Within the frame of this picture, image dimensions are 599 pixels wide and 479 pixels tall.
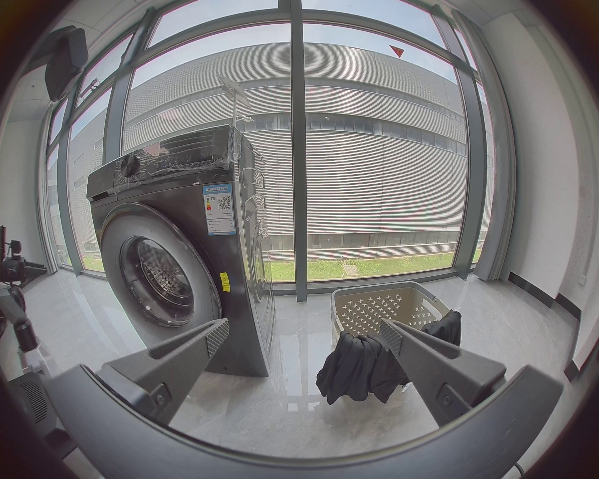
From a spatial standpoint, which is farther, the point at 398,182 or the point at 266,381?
the point at 398,182

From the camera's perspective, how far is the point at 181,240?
29.7cm

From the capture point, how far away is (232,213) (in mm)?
324

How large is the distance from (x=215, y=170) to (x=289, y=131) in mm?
734

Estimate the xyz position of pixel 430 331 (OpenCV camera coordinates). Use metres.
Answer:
(0.353, 0.250, 0.330)

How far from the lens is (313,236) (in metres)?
1.050

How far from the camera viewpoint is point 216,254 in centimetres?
35.0

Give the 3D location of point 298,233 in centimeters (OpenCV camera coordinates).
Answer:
(-0.8, -3.5, 87.4)

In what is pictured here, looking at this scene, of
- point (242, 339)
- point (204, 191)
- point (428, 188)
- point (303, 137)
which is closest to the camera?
point (204, 191)

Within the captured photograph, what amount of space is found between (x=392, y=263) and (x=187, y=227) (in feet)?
4.234

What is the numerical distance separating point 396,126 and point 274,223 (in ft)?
3.386

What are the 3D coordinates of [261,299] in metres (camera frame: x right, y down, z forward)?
(-0.128, 0.203, 0.519)

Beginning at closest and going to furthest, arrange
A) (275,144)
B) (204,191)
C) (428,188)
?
(204,191), (275,144), (428,188)

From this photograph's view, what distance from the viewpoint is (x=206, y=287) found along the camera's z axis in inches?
13.18

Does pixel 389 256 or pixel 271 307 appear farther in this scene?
pixel 389 256

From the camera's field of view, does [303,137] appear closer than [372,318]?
No

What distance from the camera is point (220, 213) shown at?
32.2 cm

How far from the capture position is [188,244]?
0.297m

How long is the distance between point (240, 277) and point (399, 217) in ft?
3.594

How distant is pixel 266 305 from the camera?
2.013 ft

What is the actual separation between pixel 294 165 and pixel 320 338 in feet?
2.855

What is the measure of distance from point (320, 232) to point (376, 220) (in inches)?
15.46

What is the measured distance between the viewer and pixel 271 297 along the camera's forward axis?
0.762 metres
